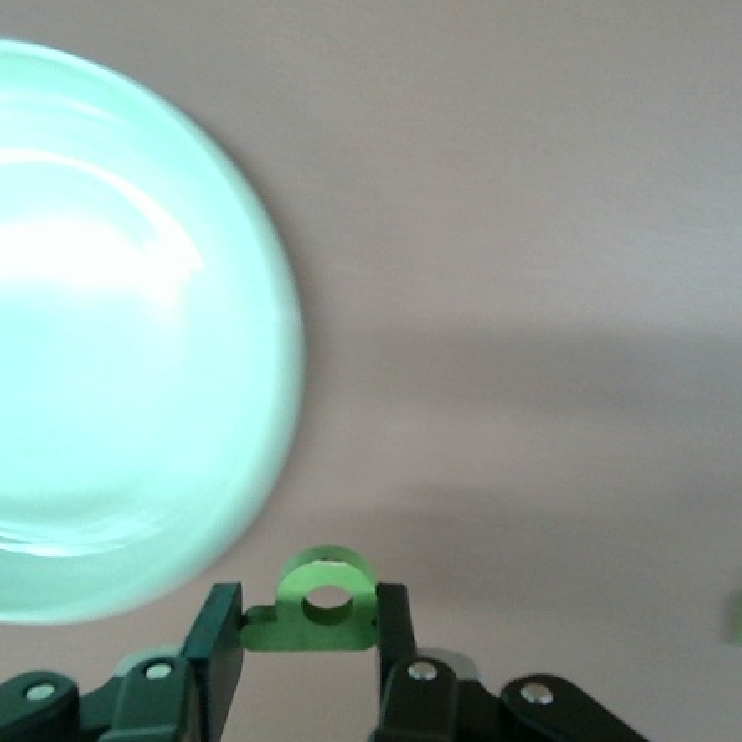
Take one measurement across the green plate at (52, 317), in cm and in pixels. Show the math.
Physical size ≈ 19.7 cm
Edge pixels: (53, 51), (53, 622)
Size in the image = 622 − 51 = 571 px
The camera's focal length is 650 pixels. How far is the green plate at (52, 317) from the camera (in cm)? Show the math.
Depth = focal length × physical size ÷ size in the image = 650 × 19.7 ÷ 571 = 22.4 cm
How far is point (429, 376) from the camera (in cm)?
25.0
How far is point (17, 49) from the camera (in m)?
0.20
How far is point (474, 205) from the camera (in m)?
0.24
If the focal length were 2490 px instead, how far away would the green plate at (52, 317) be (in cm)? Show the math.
Depth = focal length × physical size ÷ size in the image = 2490 × 19.7 ÷ 571 = 85.9 cm
